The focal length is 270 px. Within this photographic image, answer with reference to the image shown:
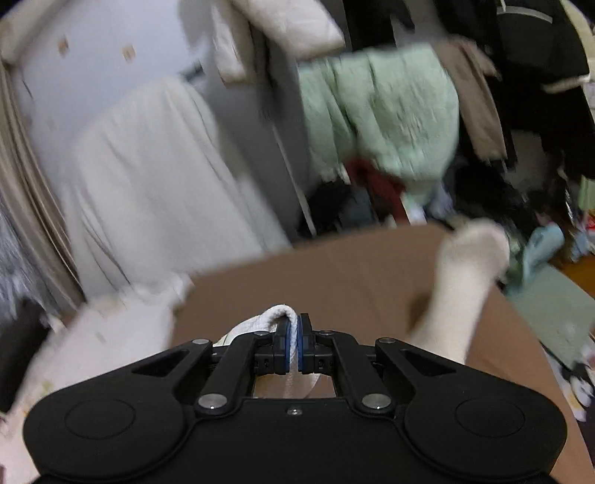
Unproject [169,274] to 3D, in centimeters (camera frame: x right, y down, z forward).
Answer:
(-37.9, 6.6, 80.0)

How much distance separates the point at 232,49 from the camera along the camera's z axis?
0.467m

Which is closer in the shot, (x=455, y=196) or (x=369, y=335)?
(x=369, y=335)

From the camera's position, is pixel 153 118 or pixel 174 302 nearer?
pixel 174 302

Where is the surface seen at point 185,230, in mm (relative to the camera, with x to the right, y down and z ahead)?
(-311, -69, 778)

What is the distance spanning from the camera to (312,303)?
16.23 inches

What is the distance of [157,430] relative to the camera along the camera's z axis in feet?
0.138

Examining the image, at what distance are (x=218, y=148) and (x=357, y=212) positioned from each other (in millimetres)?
472

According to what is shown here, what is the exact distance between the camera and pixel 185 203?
2.489ft

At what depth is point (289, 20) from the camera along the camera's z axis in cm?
36.9

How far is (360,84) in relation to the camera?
0.691m

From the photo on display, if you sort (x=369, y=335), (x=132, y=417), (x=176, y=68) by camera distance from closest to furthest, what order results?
(x=132, y=417) < (x=369, y=335) < (x=176, y=68)

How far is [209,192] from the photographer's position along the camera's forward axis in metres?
0.752

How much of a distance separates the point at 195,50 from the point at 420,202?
1064mm

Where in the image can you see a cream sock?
[461,287]

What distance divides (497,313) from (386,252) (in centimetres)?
22.7

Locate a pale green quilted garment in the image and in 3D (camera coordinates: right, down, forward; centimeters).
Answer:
[383,112], at (29.7, -44.5, 74.0)

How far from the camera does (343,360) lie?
7.5 centimetres

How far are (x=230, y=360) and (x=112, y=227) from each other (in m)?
0.870
